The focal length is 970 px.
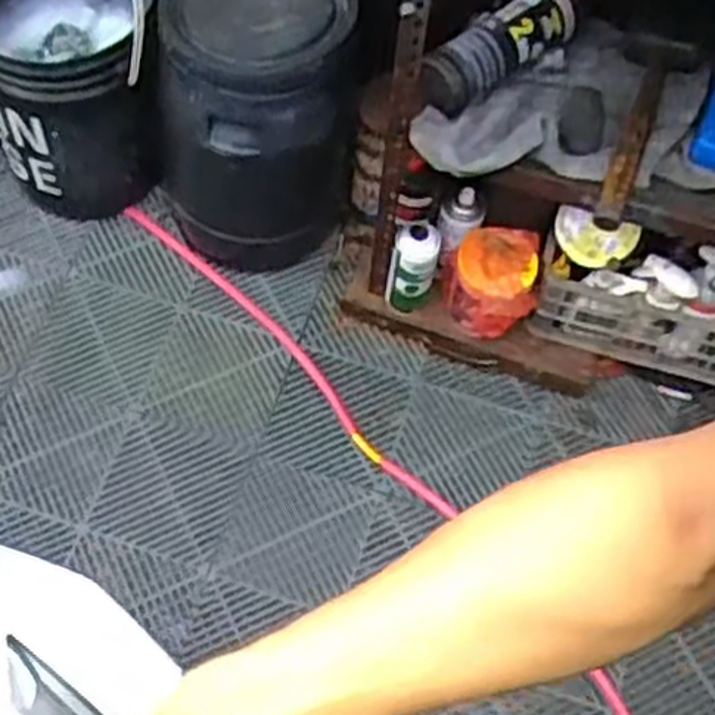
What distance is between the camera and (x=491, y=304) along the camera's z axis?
55.87 inches

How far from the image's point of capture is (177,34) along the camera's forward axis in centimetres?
128.0

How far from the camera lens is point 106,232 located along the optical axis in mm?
1613

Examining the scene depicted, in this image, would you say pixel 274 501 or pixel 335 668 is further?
pixel 274 501

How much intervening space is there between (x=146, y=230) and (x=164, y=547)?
534mm

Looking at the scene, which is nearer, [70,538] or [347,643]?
[347,643]

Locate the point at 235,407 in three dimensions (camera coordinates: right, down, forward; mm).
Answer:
(-188, 77, 1484)

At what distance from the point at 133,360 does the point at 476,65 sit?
2.203ft

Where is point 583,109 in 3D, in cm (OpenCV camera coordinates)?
(27.0, -29.7, 121.9)

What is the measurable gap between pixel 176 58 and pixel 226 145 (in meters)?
0.137

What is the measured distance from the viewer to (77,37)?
4.794ft

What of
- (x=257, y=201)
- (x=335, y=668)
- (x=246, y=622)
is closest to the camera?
(x=335, y=668)

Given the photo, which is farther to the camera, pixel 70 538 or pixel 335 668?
pixel 70 538

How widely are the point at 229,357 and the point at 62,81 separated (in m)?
0.466

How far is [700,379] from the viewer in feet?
4.819

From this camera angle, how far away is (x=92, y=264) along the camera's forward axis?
5.193 ft

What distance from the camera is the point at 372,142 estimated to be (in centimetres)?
148.7

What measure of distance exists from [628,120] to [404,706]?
0.985 meters

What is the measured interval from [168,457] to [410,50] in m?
0.683

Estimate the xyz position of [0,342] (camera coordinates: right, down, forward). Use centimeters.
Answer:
(-56.0, -2.4, 150.1)

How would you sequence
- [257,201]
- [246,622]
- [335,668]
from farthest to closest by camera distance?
1. [257,201]
2. [246,622]
3. [335,668]

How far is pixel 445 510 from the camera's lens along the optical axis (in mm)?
1416

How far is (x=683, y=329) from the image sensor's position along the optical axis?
140.1 cm
